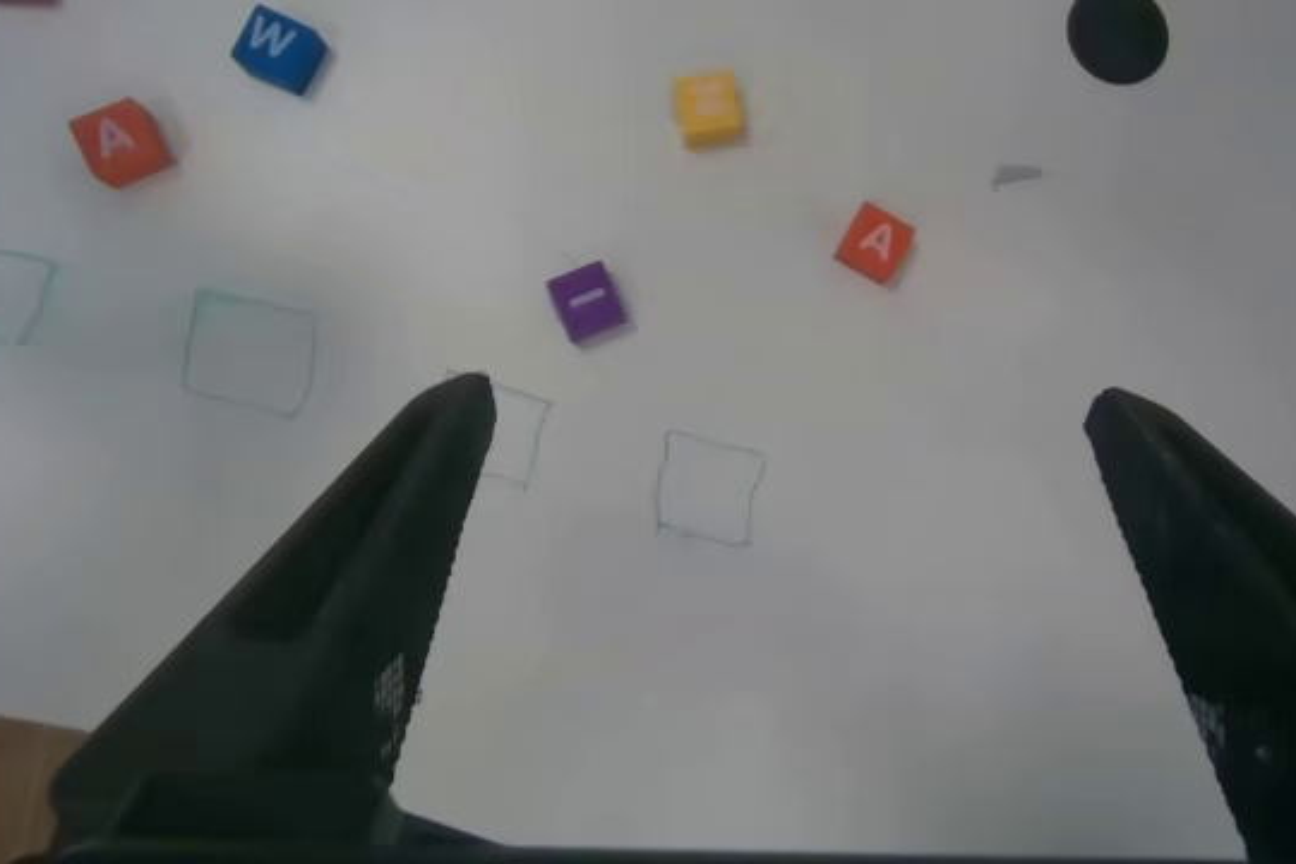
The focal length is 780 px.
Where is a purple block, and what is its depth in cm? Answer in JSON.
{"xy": [586, 301], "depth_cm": 37.3}
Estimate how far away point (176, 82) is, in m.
0.375
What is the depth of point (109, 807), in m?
0.060
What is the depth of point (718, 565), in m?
0.386
